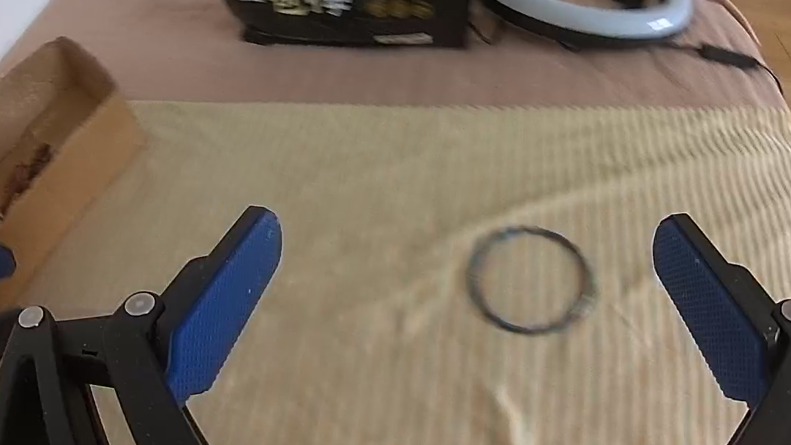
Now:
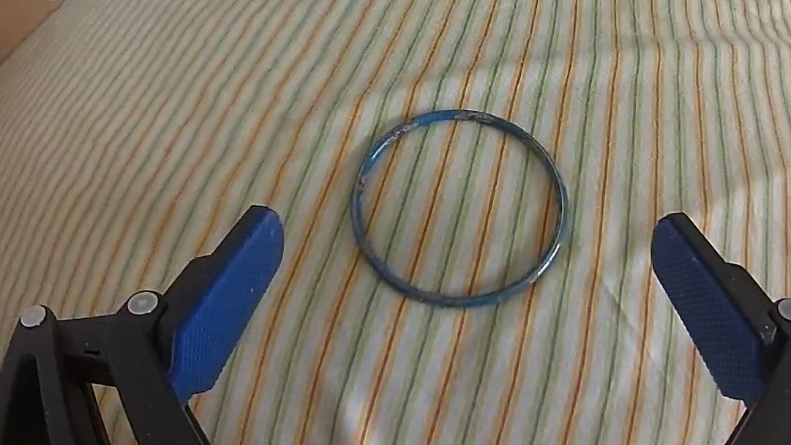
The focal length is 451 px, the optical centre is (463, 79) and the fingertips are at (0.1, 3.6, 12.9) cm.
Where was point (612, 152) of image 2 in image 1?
[610, 240]
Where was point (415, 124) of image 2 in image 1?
[498, 239]
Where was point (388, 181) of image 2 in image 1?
[491, 273]
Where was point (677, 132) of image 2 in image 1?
[644, 224]
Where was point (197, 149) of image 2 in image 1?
[356, 272]
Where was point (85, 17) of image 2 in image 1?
[186, 164]
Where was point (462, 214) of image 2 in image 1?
[535, 284]
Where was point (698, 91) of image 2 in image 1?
[655, 196]
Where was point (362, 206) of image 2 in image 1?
[480, 289]
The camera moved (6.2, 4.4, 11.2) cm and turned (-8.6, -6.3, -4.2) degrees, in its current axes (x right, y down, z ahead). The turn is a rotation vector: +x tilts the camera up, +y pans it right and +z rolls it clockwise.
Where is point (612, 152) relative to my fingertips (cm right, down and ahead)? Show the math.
In image 1: (610, 240)
Lens distortion: too large to triangulate
Estimated depth ≈ 15.3 cm
Right of the camera ≈ 5.3 cm
Down from the camera ≈ 2.6 cm
From the fingertips = (right, down, depth) - fingertips = (5.3, 2.6, 15.3) - (0.1, 3.6, 12.9) = (5.2, -1.0, 2.4) cm
Would closing now pinch that exact spot? no
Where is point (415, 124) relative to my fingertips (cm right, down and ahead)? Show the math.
In image 1: (498, 239)
Lens distortion: small
Without the rotation = (498, 239) rotated by (8.6, 6.3, 4.2) degrees = (537, 171)
Disparity in x = 537 - 415 = 122 px
Pixels from centre = 537 - 463 = 74 px
Depth = (focal length · move right - pixels from centre · move ahead) / disparity = (451 · 6.2 - 74 · 11.2) / 122 = (2796.2 - 828.8) / 122 = 1967.4 / 122 = 16.1 cm
Right of the camera = (x - centre x) · depth / focal length = (415 - 463) · 16.1 / 451 = -1.7 cm
Down from the camera = (y - centre y) · depth / focal length = (124 - 79) · 16.1 / 451 = 1.6 cm
From the fingertips = (right, down, depth) - fingertips = (-1.7, 1.6, 16.1) - (0.1, 3.6, 12.9) = (-1.8, -2.0, 3.2) cm
Would closing now pinch that exact spot? no
